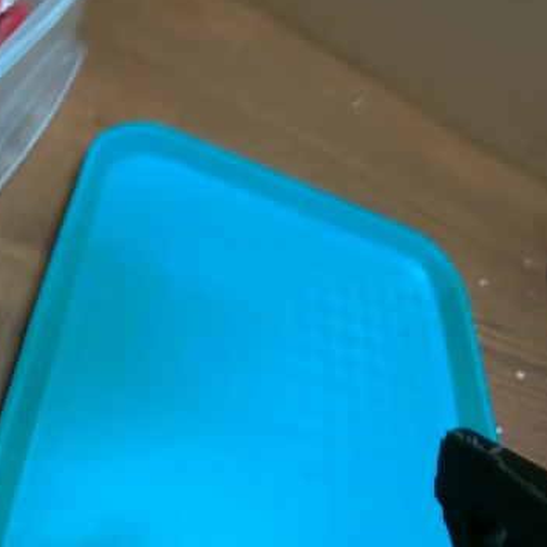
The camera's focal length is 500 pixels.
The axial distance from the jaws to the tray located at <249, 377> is 160 mm.
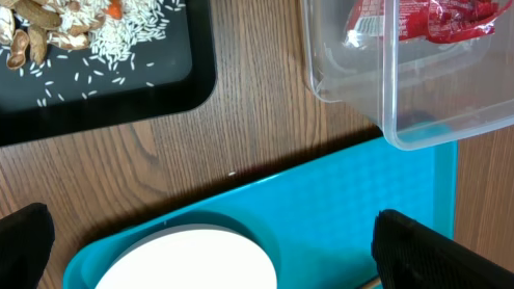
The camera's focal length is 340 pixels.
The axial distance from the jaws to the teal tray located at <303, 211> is 193 mm.
